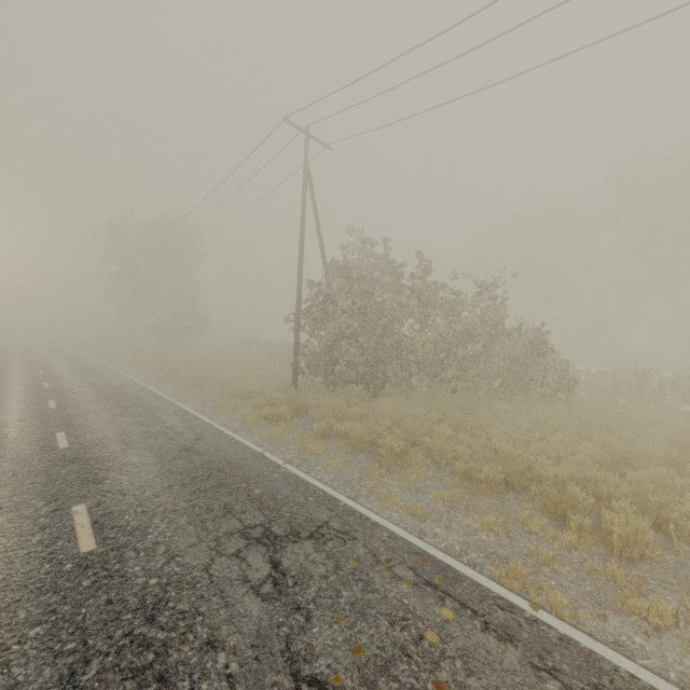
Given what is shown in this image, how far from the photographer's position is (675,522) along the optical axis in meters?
5.81

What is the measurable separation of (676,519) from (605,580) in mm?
2157

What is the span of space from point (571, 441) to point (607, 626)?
19.2 feet

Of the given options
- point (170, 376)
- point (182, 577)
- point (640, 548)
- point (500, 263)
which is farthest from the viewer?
point (500, 263)

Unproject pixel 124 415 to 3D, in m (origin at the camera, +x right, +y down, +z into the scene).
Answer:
(-7.15, 2.29, 11.20)

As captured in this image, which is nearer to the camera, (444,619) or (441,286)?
(444,619)

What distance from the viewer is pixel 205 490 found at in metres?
6.33

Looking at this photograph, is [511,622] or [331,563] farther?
[331,563]

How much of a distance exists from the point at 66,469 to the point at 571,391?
17.0 metres

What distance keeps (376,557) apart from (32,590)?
13.2 ft

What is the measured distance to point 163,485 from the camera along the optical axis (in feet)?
21.1

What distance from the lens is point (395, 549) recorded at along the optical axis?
4.84 meters

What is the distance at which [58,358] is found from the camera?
2733cm

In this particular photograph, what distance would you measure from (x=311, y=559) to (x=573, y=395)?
14252 millimetres

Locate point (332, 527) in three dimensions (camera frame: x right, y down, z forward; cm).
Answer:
(-19, 280, 529)

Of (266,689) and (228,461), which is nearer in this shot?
(266,689)

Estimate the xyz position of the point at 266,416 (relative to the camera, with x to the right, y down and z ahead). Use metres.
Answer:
(-2.63, 2.41, 11.60)

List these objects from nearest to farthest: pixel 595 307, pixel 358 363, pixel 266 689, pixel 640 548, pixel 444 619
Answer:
pixel 266 689 < pixel 444 619 < pixel 640 548 < pixel 358 363 < pixel 595 307

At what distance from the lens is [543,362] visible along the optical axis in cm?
1328

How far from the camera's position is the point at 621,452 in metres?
7.89

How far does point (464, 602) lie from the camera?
3.92 m

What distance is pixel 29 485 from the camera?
637 cm
